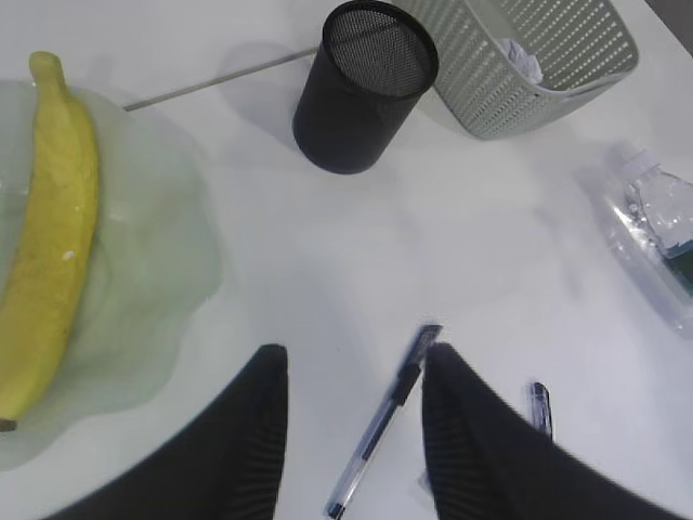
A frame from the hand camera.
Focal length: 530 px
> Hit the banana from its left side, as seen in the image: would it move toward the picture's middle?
yes
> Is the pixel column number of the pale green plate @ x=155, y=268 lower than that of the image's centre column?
yes
